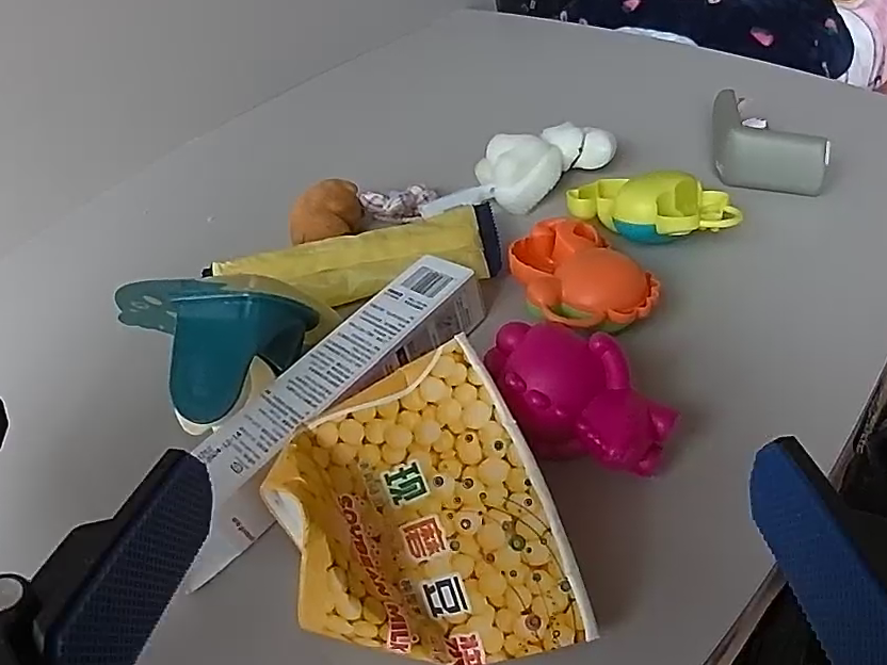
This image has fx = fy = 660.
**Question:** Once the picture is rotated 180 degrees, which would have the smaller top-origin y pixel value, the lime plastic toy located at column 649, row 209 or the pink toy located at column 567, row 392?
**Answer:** the pink toy

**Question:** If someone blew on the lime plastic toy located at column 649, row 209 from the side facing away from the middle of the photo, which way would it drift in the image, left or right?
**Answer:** left

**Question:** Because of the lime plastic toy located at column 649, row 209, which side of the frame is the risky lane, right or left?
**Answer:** right

